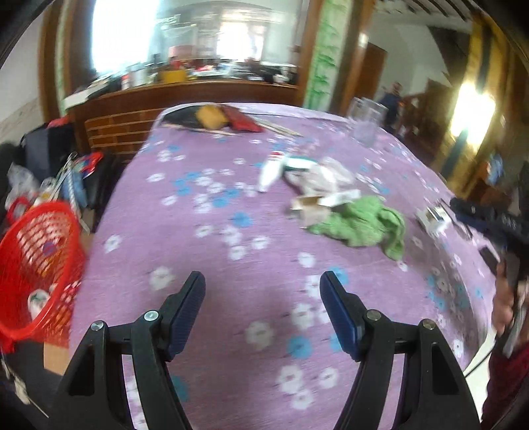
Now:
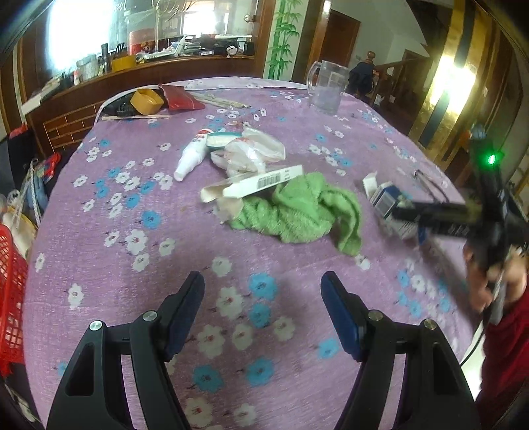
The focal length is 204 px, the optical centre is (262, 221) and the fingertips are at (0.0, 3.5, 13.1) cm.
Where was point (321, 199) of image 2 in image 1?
[378, 215]
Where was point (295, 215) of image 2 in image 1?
[365, 224]
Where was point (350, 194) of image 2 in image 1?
[397, 213]
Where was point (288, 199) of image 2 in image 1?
[359, 212]
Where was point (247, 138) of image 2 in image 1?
[325, 164]
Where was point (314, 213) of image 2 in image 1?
[376, 224]
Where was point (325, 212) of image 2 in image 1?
[380, 225]
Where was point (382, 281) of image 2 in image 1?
[416, 281]
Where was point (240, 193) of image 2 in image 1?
[331, 204]
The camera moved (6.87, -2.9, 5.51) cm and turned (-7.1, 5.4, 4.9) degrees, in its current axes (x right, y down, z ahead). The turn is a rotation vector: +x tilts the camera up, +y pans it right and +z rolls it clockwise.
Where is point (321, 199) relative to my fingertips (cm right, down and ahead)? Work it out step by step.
In image 1: (378, 215)
Lens distortion: too large to triangulate
Depth ≈ 18.3 cm
Right of the camera = (x - centre x) × depth / focal length = (321 - 262) × 18.3 / 204 = 5.3 cm
Down from the camera = (y - centre y) × depth / focal length = (199 - 221) × 18.3 / 204 = -2.0 cm
From the fingertips = (right, down, depth) - fingertips = (5.3, -2.0, 18.3) - (0.0, 3.5, 13.1) = (5.3, -5.5, 5.2) cm
Would closing now pinch that exact spot? no
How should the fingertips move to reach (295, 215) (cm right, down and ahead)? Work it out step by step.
In image 1: (365, 224)
Lens distortion: too large to triangulate
Depth ≈ 17.3 cm
Right of the camera = (x - centre x) × depth / focal length = (295 - 262) × 17.3 / 204 = 2.8 cm
Down from the camera = (y - centre y) × depth / focal length = (215 - 221) × 17.3 / 204 = -0.5 cm
From the fingertips = (right, down, depth) - fingertips = (2.8, -0.5, 17.3) - (0.0, 3.5, 13.1) = (2.8, -4.0, 4.2) cm
Would closing now pinch that exact spot? no
